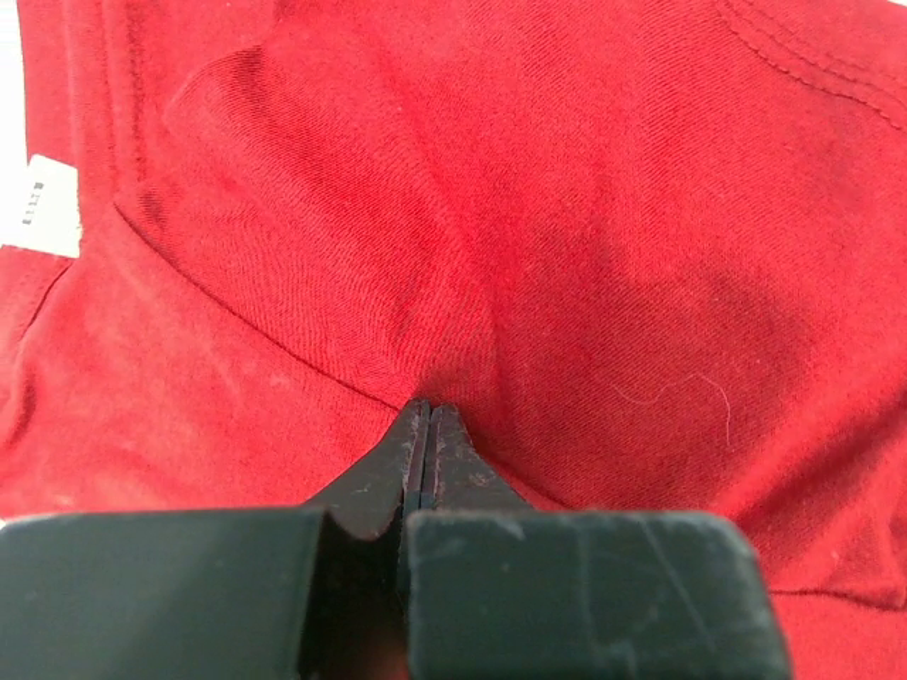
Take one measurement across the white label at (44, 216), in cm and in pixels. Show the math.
Physical size ≈ 2.6 cm
Edge pixels: (38, 249), (56, 162)
Apparent size = √((56 − 38)² + (249 − 162)²) = 89 px
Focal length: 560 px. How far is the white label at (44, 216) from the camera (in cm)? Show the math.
Depth = focal length × physical size ÷ apparent size = 560 × 2.6 ÷ 89 = 16.4 cm
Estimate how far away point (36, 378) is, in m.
0.157
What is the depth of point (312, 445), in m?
0.147
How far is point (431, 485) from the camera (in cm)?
8.9
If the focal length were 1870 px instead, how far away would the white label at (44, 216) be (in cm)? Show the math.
Depth = focal length × physical size ÷ apparent size = 1870 × 2.6 ÷ 89 = 54.6 cm
